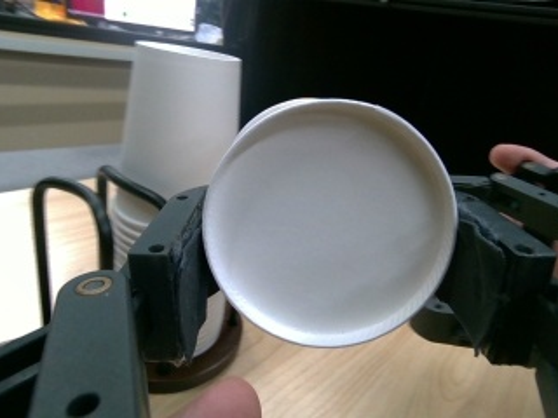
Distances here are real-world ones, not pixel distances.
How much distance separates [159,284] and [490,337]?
6.8 centimetres

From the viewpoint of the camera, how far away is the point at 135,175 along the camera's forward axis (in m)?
0.199

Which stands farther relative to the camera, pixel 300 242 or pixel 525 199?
pixel 525 199

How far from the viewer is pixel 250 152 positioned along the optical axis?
0.092 m

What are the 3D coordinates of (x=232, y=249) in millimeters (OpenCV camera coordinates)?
(-11, 10, 93)

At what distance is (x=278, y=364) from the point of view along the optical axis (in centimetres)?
27.4

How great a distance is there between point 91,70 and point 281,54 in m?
0.735

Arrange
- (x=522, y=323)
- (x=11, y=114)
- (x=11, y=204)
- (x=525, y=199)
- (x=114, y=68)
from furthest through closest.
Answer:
(x=114, y=68), (x=11, y=114), (x=11, y=204), (x=525, y=199), (x=522, y=323)

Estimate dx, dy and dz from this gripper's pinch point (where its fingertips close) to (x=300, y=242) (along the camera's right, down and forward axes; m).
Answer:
(-0.005, 0.001, -0.020)

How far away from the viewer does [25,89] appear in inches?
51.58

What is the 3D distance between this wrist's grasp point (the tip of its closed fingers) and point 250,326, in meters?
0.213

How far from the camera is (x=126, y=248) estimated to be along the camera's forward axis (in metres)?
0.213

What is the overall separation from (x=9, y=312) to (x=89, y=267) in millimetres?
71

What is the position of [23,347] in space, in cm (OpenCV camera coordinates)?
(-4.5, 2.4, 6.7)

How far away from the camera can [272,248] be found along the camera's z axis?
9.3cm

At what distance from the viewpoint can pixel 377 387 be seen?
27.0cm

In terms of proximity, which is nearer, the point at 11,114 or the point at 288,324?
the point at 288,324

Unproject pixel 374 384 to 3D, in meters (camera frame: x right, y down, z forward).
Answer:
(0.069, 0.127, 0.273)

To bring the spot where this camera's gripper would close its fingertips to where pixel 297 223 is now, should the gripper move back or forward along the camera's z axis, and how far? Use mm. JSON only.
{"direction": "back", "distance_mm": 20}

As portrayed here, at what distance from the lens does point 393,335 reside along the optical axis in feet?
1.070

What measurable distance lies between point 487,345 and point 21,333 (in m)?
0.290

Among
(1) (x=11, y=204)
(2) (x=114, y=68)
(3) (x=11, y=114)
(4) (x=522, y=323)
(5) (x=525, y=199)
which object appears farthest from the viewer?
(2) (x=114, y=68)

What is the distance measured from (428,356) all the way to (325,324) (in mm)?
263

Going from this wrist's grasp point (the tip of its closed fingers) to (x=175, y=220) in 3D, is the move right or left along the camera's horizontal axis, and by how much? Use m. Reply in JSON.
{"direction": "left", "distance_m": 0.034}

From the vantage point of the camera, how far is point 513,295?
0.238 ft

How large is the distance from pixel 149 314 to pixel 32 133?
5.228 ft

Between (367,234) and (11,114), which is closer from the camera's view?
(367,234)
